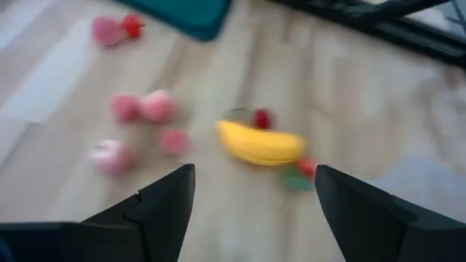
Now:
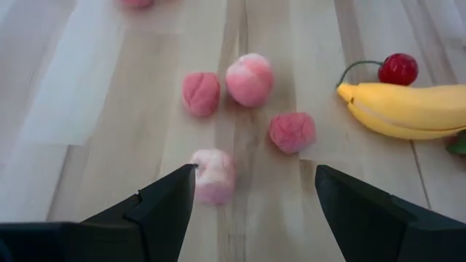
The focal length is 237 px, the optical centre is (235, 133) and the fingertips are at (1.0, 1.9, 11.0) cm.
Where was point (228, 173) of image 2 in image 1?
[119, 154]
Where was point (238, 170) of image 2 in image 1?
[134, 157]
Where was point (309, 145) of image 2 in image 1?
[184, 152]
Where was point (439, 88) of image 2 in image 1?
[272, 133]
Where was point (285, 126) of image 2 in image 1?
[169, 137]
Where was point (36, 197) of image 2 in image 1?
out of view
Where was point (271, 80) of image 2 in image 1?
[174, 108]
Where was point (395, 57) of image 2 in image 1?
[259, 110]
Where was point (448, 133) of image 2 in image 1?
[275, 163]
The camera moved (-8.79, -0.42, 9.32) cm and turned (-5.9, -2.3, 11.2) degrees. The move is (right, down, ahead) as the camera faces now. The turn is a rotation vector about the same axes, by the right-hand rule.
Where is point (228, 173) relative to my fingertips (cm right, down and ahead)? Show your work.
In image 1: (119, 154)
Lens distortion: small
Corrected for the turn = (119, 154) rotated by (5.9, 2.3, -11.2) degrees = (135, 150)
Shift in x = 135 - 228 = -93 px
Pixels from centre = 135 - 235 = -100 px
Depth = (focal length · move right - pixels from centre · move ahead) / shift = (237 · (-8.79) - (-100) · 9.32) / (-93) = (-2083.23 - (-932)) / (-93) = -1151.23 / (-93) = 12.4 cm
Right of the camera = (x - centre x) · depth / focal length = (228 - 235) · 12.4 / 237 = -0.4 cm
Down from the camera = (y - centre y) · depth / focal length = (173 - 133) · 12.4 / 237 = 2.1 cm
Offset = (right, down, depth) - fingertips = (-0.4, 2.1, 12.4) - (1.0, 1.9, 11.0) = (-1.4, 0.2, 1.4) cm
Between the fingers? maybe
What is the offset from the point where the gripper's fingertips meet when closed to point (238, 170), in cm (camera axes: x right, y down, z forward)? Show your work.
In image 1: (134, 157)
Lens distortion: small
Corrected for the turn = (134, 157) rotated by (5.9, 2.3, -11.2) degrees = (150, 150)
Shift in x = 150 - 238 = -88 px
Pixels from centre = 150 - 235 = -85 px
Depth = (focal length · move right - pixels from centre · move ahead) / shift = (237 · (-8.79) - (-85) · 9.32) / (-88) = (-2083.23 - (-792.2)) / (-88) = -1291.03 / (-88) = 14.7 cm
Right of the camera = (x - centre x) · depth / focal length = (238 - 235) · 14.7 / 237 = 0.2 cm
Down from the camera = (y - centre y) · depth / focal length = (170 - 133) · 14.7 / 237 = 2.3 cm
Offset = (right, down, depth) - fingertips = (0.2, 2.3, 14.7) - (1.0, 1.9, 11.0) = (-0.8, 0.4, 3.7) cm
Between the fingers? no
